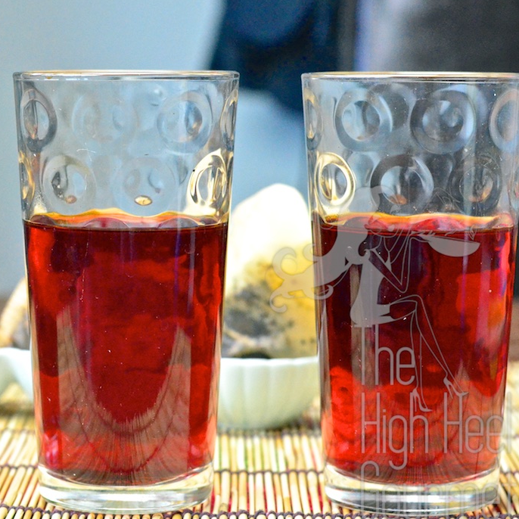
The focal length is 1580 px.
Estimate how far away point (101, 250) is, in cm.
48.1
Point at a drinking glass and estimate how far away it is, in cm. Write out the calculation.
Pixel: (126, 279)
Endpoints: (126, 72), (126, 511)
Apparent size = 511 - 72 = 439 px
Real size ≈ 13.5 cm
Distance from the camera = focal length · real size / apparent size = 1580 · 13.5 / 439 = 48.6 cm
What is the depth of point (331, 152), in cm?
48.7
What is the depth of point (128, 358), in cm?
48.6
